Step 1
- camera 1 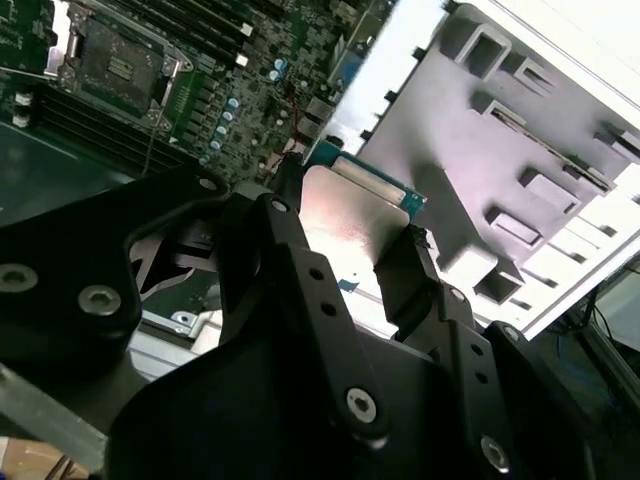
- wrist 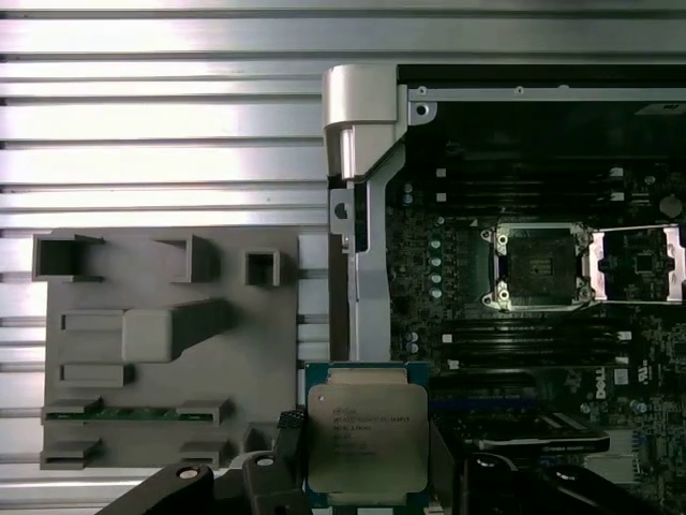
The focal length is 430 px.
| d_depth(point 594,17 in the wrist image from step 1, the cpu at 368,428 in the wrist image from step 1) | 0.241 meters. |
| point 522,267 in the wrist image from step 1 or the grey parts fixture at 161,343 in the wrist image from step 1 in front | The grey parts fixture at 161,343 in the wrist image from step 1. |
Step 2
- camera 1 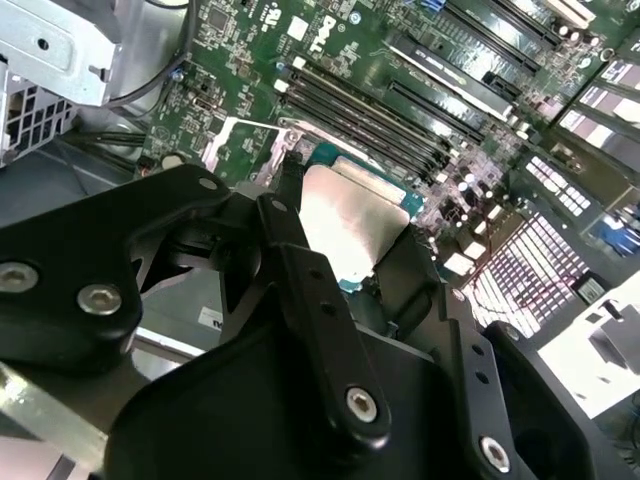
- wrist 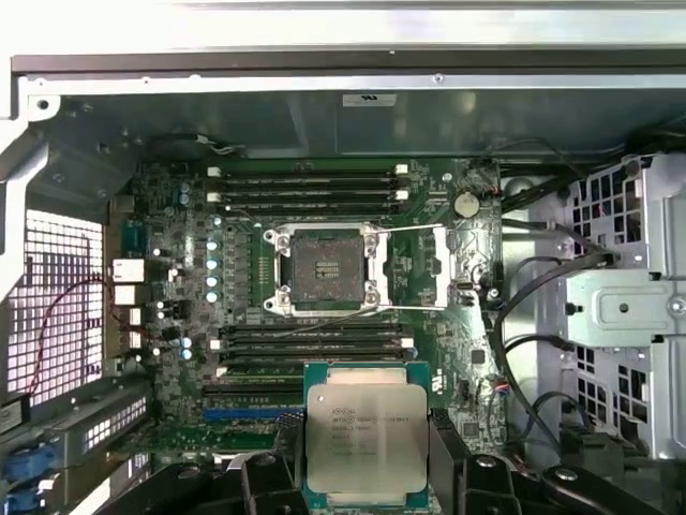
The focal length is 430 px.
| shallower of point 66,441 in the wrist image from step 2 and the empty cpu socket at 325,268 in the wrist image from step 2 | Point 66,441 in the wrist image from step 2. |
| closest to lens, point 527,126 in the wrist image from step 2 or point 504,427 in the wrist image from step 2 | Point 527,126 in the wrist image from step 2. |
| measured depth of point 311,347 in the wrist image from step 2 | 0.341 meters. |
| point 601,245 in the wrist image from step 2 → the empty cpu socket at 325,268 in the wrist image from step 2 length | 0.211 meters. |
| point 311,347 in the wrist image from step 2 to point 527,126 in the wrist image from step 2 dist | 0.224 meters. |
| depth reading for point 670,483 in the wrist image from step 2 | 0.266 meters. |
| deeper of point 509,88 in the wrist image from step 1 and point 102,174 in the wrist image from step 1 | Point 102,174 in the wrist image from step 1. |
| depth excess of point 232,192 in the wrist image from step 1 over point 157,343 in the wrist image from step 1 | 0.150 meters. |
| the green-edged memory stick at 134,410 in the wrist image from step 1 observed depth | 0.358 meters. |
